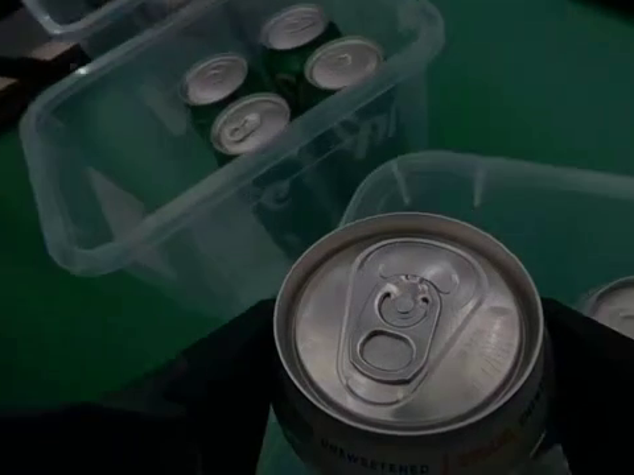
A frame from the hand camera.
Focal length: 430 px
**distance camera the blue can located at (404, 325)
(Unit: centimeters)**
The blue can located at (404, 325) sits about 8.8 centimeters away.

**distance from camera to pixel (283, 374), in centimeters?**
It's roughly 8.7 centimeters from the lens.

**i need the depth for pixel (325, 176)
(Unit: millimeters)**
Close to 305 millimeters.

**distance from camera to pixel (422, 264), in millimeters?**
The depth is 97 millimeters.

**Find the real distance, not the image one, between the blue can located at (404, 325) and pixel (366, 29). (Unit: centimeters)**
It comes to 29.8 centimeters.

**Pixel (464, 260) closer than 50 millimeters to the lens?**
no

